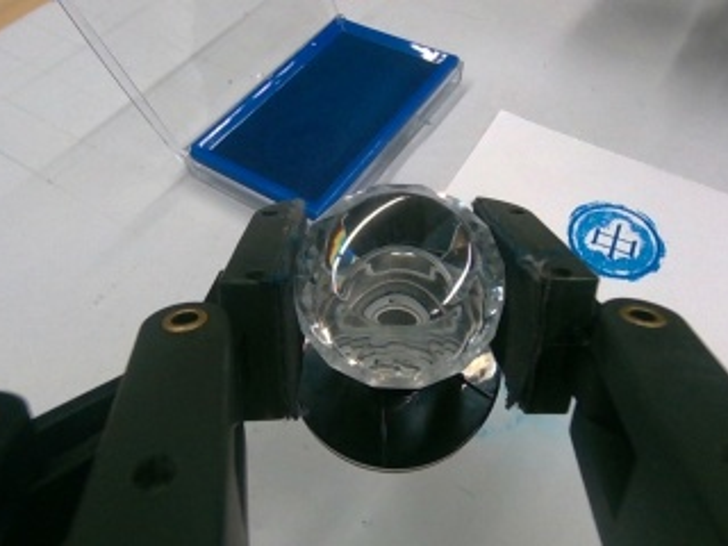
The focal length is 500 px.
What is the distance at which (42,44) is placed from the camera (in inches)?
13.11

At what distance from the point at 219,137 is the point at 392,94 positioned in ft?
0.305

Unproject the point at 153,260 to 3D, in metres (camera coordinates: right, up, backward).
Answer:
(-0.099, 0.006, -0.232)

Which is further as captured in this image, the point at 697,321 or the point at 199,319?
the point at 697,321

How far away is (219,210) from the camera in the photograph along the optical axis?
0.246 metres

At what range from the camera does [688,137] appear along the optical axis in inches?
10.02

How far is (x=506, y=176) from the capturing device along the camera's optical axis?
24.7 centimetres

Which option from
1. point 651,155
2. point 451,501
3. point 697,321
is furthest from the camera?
point 651,155

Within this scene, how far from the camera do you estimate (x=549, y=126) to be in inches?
10.39

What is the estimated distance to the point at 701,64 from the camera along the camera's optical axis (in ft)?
0.931

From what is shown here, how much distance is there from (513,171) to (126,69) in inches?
9.75

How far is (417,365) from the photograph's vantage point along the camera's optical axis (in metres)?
0.089

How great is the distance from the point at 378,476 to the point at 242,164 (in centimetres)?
15.5

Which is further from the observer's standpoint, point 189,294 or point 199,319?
point 189,294

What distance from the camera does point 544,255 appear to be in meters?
0.086

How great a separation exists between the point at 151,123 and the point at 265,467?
0.206m

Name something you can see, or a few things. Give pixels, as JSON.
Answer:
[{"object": "inked stamp", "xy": [399, 287]}]

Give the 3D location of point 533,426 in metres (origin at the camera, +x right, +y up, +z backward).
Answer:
(0.063, -0.057, -0.182)
